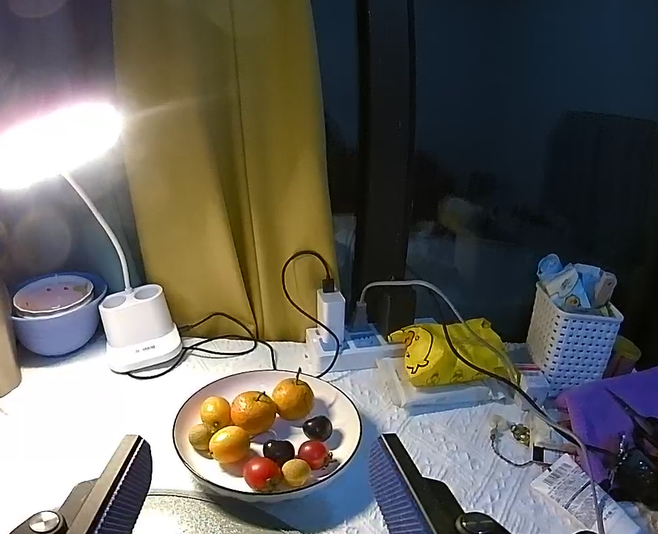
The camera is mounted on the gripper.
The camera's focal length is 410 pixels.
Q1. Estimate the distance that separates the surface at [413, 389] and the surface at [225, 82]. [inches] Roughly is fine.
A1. Around 16 inches

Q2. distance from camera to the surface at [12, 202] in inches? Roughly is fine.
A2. Around 19 inches

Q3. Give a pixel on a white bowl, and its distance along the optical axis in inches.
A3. [350, 410], 16 inches

